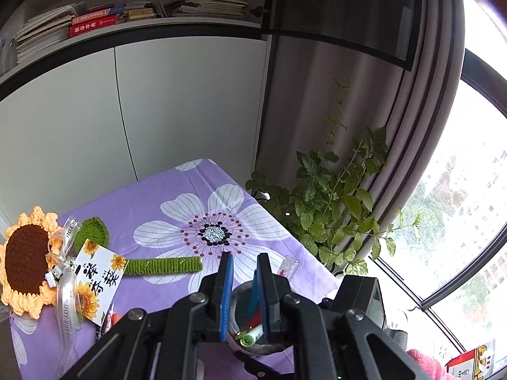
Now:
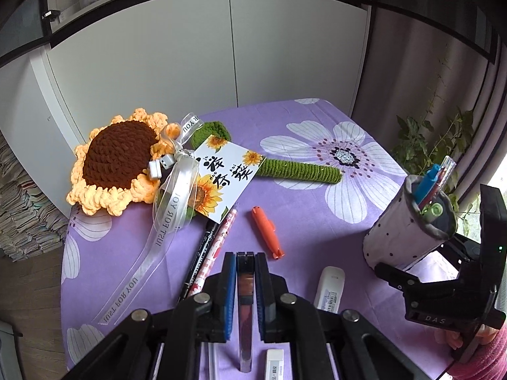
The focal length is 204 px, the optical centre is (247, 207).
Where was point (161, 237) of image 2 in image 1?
[67, 337]
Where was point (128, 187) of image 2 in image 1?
[38, 293]
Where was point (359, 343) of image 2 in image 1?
on the gripper
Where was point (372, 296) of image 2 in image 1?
[239, 377]
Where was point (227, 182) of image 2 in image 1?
[101, 289]
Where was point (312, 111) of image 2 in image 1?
[190, 179]
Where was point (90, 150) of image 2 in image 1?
[6, 258]
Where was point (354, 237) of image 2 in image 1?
hidden
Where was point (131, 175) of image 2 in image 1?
[38, 283]
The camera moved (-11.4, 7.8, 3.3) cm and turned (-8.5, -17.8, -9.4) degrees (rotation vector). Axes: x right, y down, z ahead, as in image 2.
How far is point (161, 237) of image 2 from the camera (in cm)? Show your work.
Match in image 1: (67, 337)
Lens distortion: too large to triangulate
Depth by eye ≈ 21.2 cm
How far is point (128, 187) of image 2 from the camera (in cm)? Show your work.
Match in image 1: (38, 293)
Lens distortion: too large to triangulate
Depth by eye ≈ 24.0 cm
